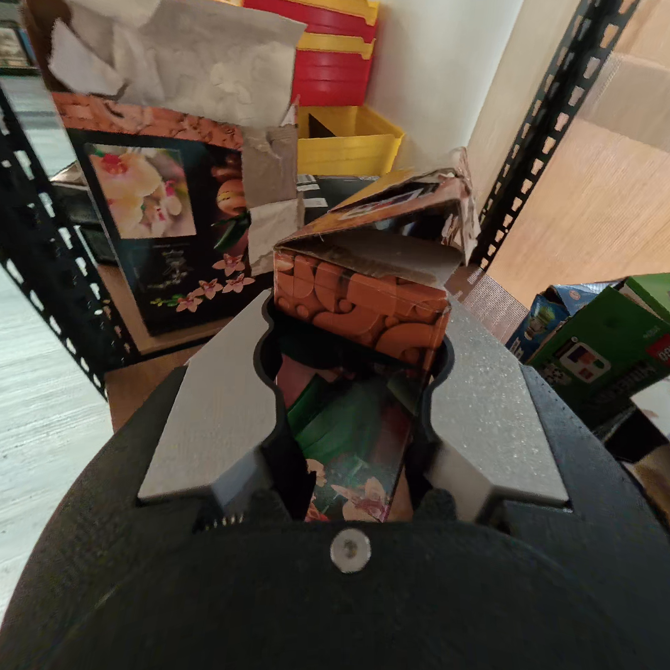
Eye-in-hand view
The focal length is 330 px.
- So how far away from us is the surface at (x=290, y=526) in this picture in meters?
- 0.054 meters
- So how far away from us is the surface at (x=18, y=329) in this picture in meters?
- 1.805 meters
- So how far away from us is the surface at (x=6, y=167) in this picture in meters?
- 0.229 meters
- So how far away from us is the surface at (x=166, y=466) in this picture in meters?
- 0.068 meters
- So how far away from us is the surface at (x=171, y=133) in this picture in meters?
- 0.261 meters
